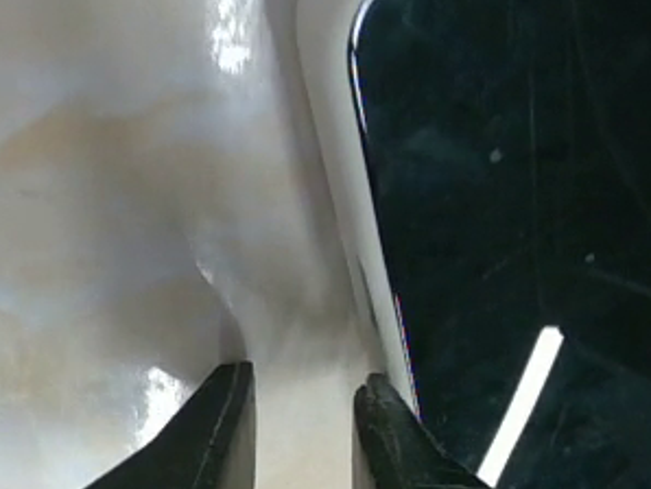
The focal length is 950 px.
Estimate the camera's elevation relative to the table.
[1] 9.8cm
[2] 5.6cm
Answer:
[1] 9.8cm
